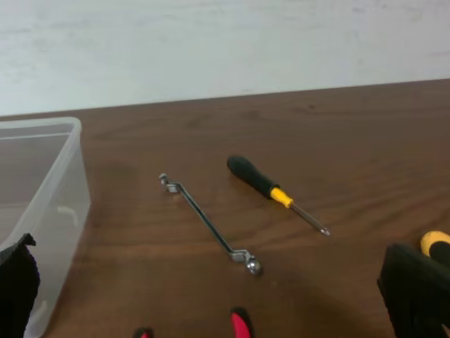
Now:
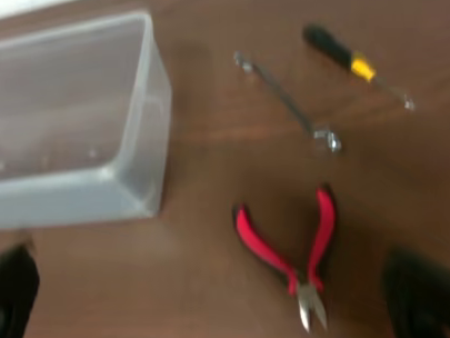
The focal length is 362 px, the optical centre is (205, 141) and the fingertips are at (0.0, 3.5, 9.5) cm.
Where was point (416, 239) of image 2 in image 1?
out of view
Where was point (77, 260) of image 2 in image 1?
out of view
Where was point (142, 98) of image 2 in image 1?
[51, 191]
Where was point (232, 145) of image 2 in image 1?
[145, 262]
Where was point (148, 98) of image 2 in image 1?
[59, 197]
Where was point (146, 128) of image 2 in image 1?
[50, 237]
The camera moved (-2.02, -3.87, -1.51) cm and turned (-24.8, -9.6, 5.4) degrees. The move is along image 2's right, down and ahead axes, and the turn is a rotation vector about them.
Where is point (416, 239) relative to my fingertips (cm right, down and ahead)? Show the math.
In image 1: out of view, so can't triangulate
Depth by eye ≈ 26.2 cm
Right of the camera ≈ 15.4 cm
Down from the camera ≈ 7.2 cm
From the fingertips = (right, down, depth) - fingertips = (15.4, 7.2, 26.2) - (0.0, 3.5, 9.5) = (15.4, 3.7, 16.7) cm
Between the fingers? no
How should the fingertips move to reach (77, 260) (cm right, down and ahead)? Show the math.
In image 1: out of view, so can't triangulate
Depth by eye ≈ 32.1 cm
Right of the camera ≈ -11.5 cm
Down from the camera ≈ 10.6 cm
From the fingertips = (right, down, depth) - fingertips = (-11.5, 10.6, 32.1) - (0.0, 3.5, 9.5) = (-11.5, 7.1, 22.6) cm
Between the fingers? no
